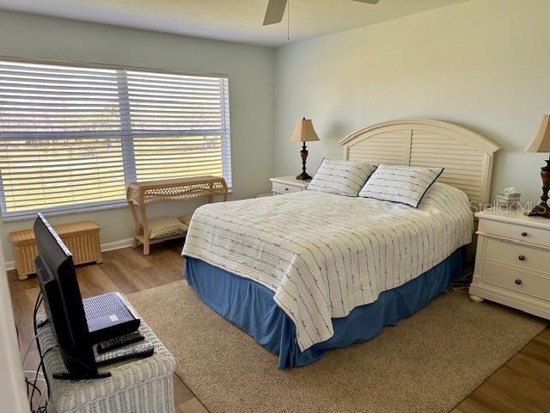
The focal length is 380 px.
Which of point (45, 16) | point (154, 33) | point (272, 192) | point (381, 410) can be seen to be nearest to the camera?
point (381, 410)

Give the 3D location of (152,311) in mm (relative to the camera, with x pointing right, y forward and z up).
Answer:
(-905, 2783, -778)

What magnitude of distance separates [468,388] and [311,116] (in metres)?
3.51

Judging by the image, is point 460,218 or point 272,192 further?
point 272,192

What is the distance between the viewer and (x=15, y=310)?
281cm

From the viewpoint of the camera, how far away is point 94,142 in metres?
3.91

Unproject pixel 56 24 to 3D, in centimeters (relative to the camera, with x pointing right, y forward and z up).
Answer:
(-204, 352, 170)

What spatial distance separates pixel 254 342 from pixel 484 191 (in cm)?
228

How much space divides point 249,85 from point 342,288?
355cm

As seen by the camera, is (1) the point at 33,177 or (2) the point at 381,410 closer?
(2) the point at 381,410

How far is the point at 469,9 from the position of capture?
3141mm

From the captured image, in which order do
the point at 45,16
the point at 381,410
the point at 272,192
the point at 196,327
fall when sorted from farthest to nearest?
1. the point at 272,192
2. the point at 45,16
3. the point at 196,327
4. the point at 381,410

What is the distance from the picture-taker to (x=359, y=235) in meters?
2.31

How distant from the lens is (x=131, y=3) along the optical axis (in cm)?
308

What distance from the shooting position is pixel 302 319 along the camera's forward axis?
2016 mm

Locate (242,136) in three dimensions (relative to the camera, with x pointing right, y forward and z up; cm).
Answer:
(-43, 500, 93)

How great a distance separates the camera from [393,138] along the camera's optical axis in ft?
12.4

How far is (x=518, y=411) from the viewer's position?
1.79 metres

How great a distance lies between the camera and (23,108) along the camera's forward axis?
3484 mm

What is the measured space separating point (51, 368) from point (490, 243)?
2.77 metres

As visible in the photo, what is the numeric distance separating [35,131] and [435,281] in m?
3.78

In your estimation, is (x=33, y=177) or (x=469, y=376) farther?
(x=33, y=177)

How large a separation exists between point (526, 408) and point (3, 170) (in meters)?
4.27
